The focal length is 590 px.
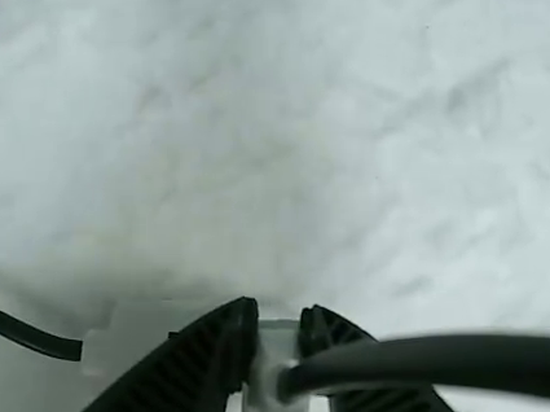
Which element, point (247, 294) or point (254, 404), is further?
point (247, 294)

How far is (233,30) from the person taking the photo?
202mm

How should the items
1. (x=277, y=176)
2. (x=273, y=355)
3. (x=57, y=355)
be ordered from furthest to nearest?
(x=277, y=176) → (x=57, y=355) → (x=273, y=355)

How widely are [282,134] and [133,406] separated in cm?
11.4

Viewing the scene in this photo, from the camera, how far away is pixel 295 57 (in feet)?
0.660

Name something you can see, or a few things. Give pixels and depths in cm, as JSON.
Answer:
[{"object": "small white plug", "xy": [269, 391], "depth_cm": 12.0}]

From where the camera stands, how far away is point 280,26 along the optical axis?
0.670 feet

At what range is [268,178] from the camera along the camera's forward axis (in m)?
0.188

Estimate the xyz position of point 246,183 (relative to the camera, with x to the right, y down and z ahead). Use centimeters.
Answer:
(-0.9, -0.7, 18.6)

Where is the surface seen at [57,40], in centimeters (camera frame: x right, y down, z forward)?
(-7.0, -5.3, 19.5)

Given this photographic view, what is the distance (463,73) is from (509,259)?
0.065 meters

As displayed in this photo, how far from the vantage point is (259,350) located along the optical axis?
12.3cm

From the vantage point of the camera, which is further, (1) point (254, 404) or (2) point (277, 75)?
(2) point (277, 75)

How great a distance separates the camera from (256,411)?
0.122 m

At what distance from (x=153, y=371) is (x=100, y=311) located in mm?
71

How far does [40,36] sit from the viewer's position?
195 millimetres

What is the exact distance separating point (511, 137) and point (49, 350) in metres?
0.155

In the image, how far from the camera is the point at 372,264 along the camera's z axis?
0.181 metres
